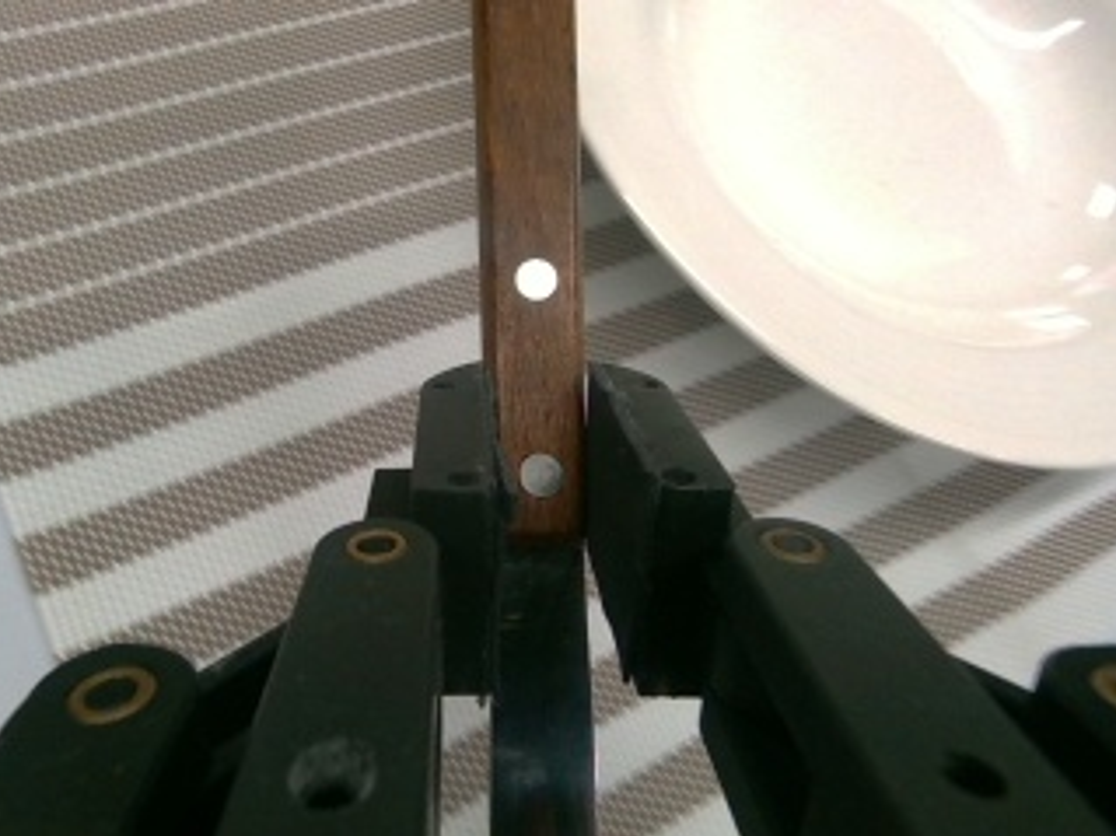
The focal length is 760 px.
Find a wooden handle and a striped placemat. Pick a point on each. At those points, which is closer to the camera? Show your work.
Wooden handle: at (509, 183), depth: about 9.6 cm
Striped placemat: at (180, 166), depth: about 17.1 cm
Compare the depths: 9.6 < 17.1
Answer: wooden handle
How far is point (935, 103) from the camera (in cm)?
21.6
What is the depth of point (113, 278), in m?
0.161
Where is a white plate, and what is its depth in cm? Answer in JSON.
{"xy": [900, 166], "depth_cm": 20.7}
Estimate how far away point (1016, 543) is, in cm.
18.6
